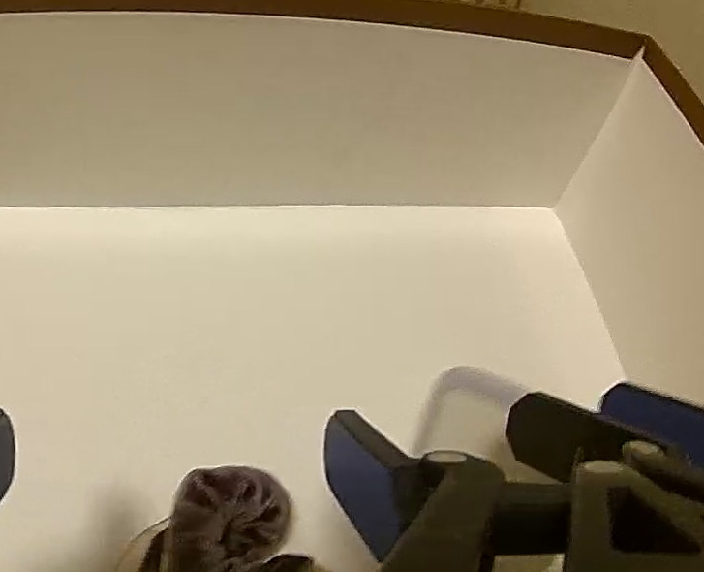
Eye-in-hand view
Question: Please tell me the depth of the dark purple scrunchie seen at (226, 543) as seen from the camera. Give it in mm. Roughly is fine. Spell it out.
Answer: Two hundred eight millimetres

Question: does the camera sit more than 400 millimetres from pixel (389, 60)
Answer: No

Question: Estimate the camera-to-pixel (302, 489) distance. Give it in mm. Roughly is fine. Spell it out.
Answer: Two hundred sixty-eight millimetres

